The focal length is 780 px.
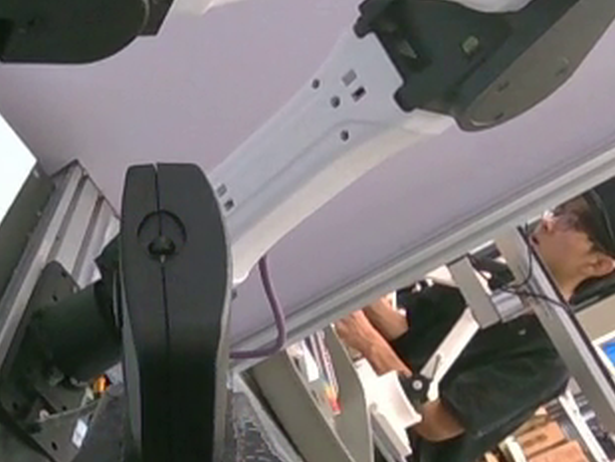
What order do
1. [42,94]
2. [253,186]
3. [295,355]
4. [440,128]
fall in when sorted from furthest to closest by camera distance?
1. [295,355]
2. [42,94]
3. [253,186]
4. [440,128]

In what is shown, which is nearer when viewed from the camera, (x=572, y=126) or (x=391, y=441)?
(x=572, y=126)

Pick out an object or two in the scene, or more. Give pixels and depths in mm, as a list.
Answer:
- remote control [174,379]: 91 mm

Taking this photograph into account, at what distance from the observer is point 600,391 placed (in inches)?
41.68

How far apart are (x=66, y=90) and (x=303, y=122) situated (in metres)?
0.44

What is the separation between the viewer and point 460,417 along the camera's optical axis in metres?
1.69

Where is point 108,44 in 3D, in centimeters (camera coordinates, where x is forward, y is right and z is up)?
(20.7, -5.3, 5.0)

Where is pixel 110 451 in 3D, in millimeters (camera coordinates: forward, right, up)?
(102, -27, -30)

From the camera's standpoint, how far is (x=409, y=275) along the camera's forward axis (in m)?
0.92

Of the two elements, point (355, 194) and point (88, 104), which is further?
point (355, 194)

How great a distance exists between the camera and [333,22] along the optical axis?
0.80 meters

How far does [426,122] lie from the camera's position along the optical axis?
15.58 inches

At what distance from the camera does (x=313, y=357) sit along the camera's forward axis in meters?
1.25

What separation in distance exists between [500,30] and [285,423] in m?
0.73

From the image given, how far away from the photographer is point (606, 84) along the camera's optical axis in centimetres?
87.0

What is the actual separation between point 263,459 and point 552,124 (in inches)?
32.91

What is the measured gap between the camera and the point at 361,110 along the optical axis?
1.332ft

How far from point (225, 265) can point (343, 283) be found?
84.9 cm
